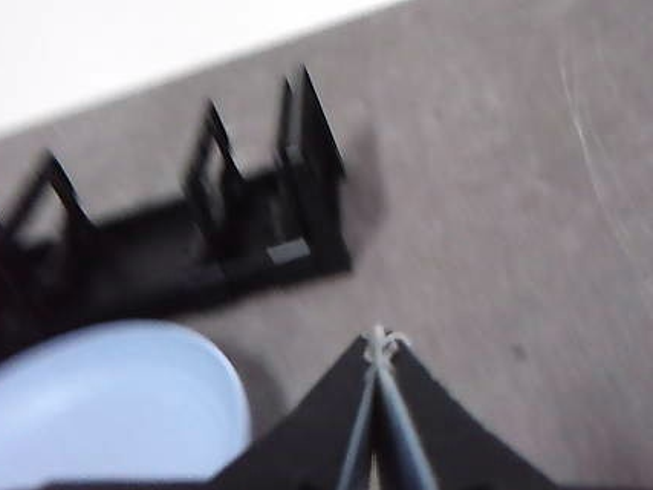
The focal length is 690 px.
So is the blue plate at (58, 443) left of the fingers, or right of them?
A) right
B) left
B
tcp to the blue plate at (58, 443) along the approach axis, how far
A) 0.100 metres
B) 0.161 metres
B
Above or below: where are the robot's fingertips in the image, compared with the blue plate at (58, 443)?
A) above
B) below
A
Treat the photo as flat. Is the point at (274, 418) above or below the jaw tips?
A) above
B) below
B
